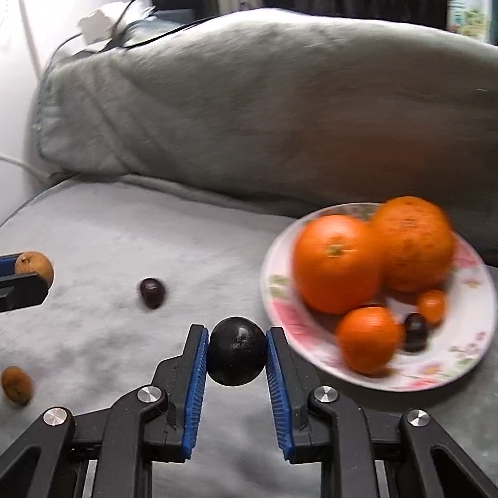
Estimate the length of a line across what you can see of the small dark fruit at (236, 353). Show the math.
Real span ≈ 2.7 cm
Endpoints: (234, 386), (239, 317)
Span in pixels = √((239 − 234)² + (386 − 317)²) = 69 px
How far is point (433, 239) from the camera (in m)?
0.180
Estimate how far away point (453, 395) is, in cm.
15.0
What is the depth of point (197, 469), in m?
0.147
